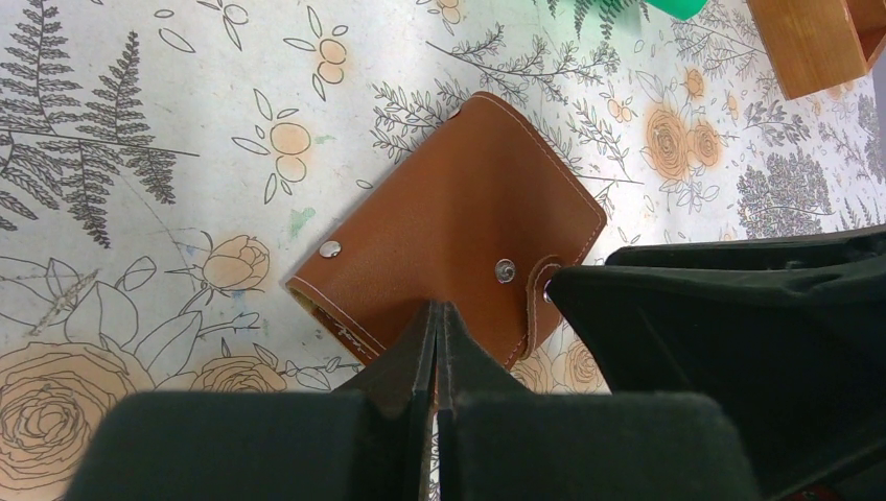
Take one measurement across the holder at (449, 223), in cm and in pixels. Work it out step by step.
Actual size ~ 10.7 cm
Edge pixels: (361, 361), (561, 162)
Size in the image = sqrt((561 - 361)**2 + (361 - 162)**2) = 282 px
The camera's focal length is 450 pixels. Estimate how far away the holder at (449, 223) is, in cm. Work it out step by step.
Depth = focal length * actual size / size in the image = 450 * 10.7 / 282 = 17.1 cm
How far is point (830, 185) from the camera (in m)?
0.378
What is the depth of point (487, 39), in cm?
19.4
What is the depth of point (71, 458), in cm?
11.0
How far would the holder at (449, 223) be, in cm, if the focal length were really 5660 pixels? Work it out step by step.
Depth = focal length * actual size / size in the image = 5660 * 10.7 / 282 = 214.8 cm
